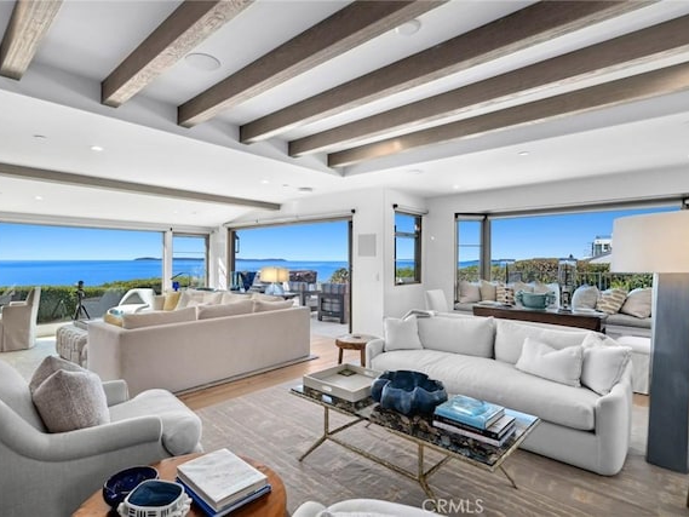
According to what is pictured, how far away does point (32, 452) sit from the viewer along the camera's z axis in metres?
1.40

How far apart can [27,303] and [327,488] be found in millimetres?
5792

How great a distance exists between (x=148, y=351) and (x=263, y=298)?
2321 mm

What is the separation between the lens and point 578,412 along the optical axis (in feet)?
7.75

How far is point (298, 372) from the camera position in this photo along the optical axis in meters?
4.38

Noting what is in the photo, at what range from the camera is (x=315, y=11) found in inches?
81.4

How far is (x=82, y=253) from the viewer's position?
857 cm

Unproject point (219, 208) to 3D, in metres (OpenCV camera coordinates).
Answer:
(-2.65, -1.05, 7.77)

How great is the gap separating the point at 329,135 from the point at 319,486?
323 centimetres

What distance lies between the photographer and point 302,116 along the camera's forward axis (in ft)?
10.7

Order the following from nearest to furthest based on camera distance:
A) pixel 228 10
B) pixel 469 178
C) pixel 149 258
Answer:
pixel 228 10, pixel 469 178, pixel 149 258

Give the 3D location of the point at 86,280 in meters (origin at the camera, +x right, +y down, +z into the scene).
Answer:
(-5.90, 0.50, 8.26)

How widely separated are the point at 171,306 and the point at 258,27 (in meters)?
5.16

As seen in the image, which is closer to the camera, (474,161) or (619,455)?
(619,455)

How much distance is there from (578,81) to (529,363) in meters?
2.05

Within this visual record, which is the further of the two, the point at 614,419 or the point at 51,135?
the point at 51,135

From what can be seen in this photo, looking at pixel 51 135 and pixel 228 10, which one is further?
pixel 51 135

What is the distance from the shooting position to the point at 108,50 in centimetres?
243

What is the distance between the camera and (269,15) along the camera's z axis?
2.10 metres

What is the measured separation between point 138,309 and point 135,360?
328 cm

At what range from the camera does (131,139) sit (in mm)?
3570

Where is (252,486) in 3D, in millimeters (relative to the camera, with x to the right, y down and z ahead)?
(-317, 781, 1261)

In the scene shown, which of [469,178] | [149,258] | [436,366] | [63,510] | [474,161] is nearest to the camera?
[63,510]
